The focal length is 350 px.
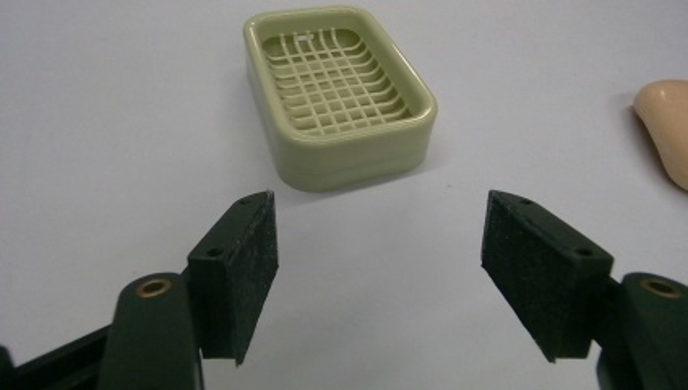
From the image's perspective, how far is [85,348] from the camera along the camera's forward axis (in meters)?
0.060

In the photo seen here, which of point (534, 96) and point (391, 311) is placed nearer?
point (391, 311)

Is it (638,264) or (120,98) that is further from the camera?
(120,98)

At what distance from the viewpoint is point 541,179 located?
197 millimetres

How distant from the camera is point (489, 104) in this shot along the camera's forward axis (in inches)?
9.18

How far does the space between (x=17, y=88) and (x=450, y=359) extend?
0.284m

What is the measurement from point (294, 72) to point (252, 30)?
0.035 metres

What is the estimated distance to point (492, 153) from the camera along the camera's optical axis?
20.6 centimetres

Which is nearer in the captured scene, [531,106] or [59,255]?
[59,255]

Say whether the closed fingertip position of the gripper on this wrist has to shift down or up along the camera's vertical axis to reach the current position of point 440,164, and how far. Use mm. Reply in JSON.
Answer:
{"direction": "up", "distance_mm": 25}

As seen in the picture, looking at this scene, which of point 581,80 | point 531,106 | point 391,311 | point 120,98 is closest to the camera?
point 391,311

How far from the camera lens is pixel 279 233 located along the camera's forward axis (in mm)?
165

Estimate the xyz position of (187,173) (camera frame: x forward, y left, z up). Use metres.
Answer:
(0.184, 0.082, 0.012)

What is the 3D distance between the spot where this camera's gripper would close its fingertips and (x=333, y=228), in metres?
0.059

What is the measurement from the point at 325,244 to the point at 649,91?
0.233 m

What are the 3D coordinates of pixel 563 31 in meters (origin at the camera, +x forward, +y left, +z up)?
(0.298, -0.187, 0.139)

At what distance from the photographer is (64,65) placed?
22.9 cm

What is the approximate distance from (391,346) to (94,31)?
29.1 centimetres

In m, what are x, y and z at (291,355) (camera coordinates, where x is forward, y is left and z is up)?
(0.135, 0.020, -0.061)

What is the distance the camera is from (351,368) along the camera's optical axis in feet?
0.439

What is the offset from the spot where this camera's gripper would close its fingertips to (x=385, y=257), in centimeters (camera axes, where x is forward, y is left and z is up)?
(4.9, -0.9, -2.1)

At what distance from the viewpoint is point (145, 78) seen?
22.6cm

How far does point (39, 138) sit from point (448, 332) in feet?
0.761

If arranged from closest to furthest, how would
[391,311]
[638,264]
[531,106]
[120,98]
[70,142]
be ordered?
[391,311] → [638,264] → [70,142] → [120,98] → [531,106]

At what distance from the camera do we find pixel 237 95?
223 millimetres

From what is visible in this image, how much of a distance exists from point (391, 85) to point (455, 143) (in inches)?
2.00

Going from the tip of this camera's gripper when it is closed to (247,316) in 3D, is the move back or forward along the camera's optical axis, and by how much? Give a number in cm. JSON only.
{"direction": "back", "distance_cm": 3.6}
